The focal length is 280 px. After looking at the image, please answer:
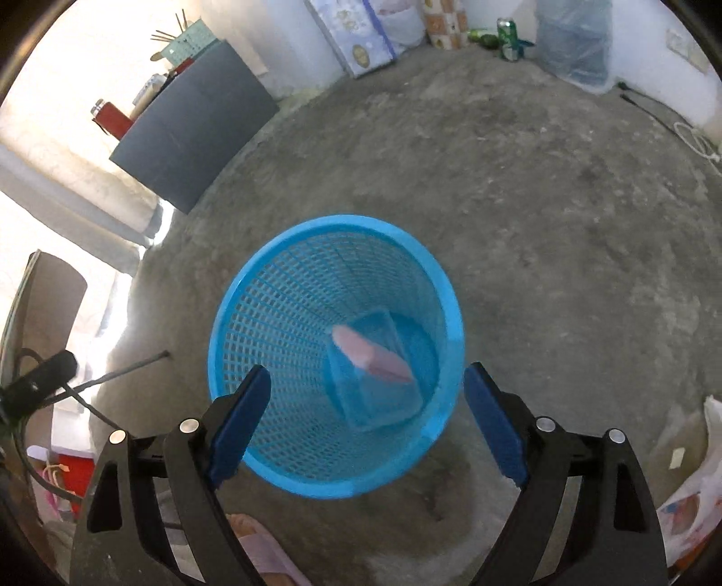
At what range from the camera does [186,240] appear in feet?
2.668

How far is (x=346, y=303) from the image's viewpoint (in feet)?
1.339

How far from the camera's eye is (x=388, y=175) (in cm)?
57.4

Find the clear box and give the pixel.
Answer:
[383, 400]

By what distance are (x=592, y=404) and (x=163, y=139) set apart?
126.6cm

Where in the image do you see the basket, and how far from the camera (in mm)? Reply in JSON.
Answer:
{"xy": [270, 253], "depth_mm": 299}

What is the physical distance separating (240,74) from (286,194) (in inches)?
22.19

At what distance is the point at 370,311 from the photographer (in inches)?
16.92

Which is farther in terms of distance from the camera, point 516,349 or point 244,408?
point 516,349

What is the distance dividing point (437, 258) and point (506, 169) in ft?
0.831

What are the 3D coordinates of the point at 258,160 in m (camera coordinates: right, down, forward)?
(-0.373, -0.460, 0.804)

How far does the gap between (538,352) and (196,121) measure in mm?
1122

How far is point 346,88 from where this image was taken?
0.791m

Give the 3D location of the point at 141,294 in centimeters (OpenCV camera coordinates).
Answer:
(-91.5, -0.9, 84.0)

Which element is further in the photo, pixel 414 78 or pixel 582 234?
pixel 414 78

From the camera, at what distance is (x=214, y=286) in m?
0.665

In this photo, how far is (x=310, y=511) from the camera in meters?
0.405

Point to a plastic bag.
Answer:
(695, 495)

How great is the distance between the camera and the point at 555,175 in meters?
0.432

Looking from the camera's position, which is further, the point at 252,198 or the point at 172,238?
the point at 172,238
